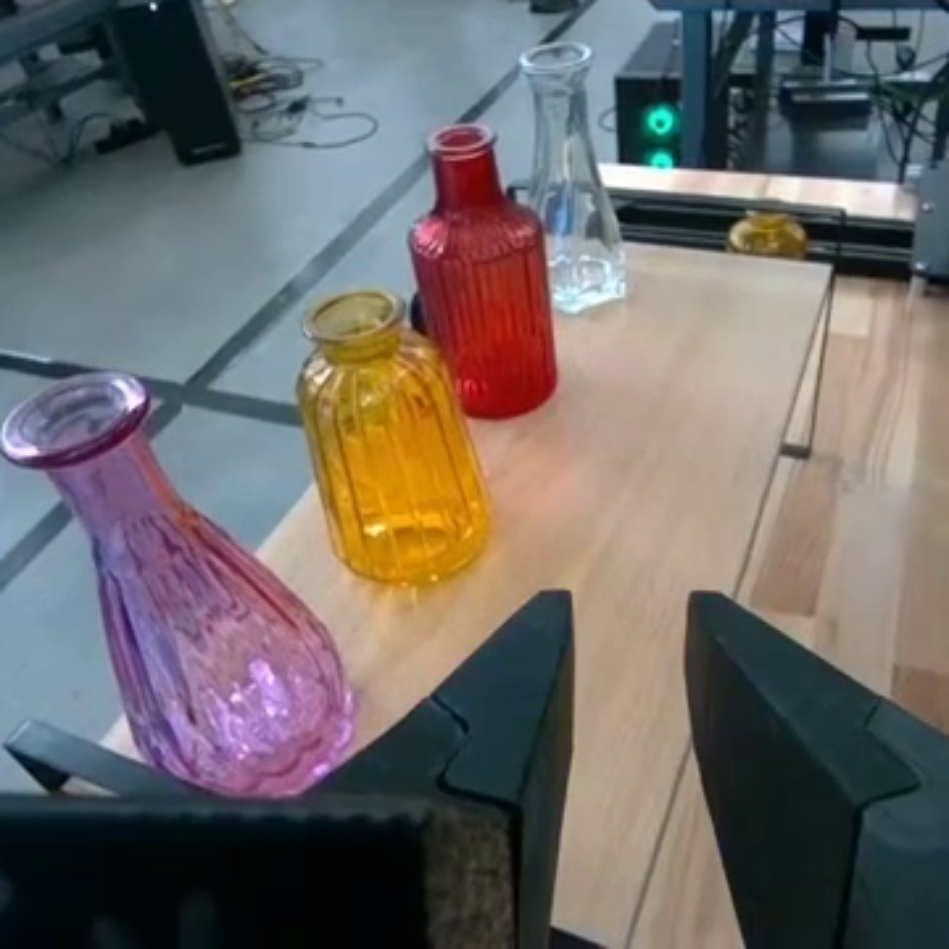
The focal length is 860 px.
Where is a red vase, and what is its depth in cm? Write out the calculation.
Position in the image: (478, 241)
Edges: (417, 279), (543, 265)
Size in the image = sqrt((543 - 417)^2 + (279 - 265)^2) = 127 px
Actual size: about 5.6 cm
Depth = focal length * actual size / size in the image = 860 * 5.6 / 127 = 37.9 cm
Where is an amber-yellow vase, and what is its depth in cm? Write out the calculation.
Position in the image: (402, 488)
Edges: (352, 293), (424, 582)
Size in the image = sqrt((424 - 352)^2 + (582 - 293)^2) = 298 px
Actual size: about 11.3 cm
Depth = focal length * actual size / size in the image = 860 * 11.3 / 298 = 32.6 cm
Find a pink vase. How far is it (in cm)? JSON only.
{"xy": [225, 660], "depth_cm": 24.3}
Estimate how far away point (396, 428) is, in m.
0.30
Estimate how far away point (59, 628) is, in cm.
168.3
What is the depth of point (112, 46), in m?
3.47
